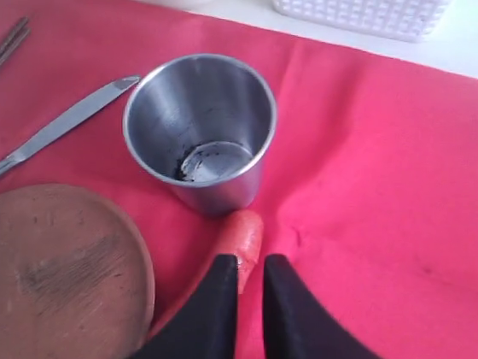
What left/right and up/down correction puts the basket at (405, 9) dead ahead of the jaws?
Answer:
Just 10.8 centimeters right and 7.4 centimeters up.
Estimate how far from the lens the basket at (405, 9) is.
Answer:
That's 29.0 centimeters.
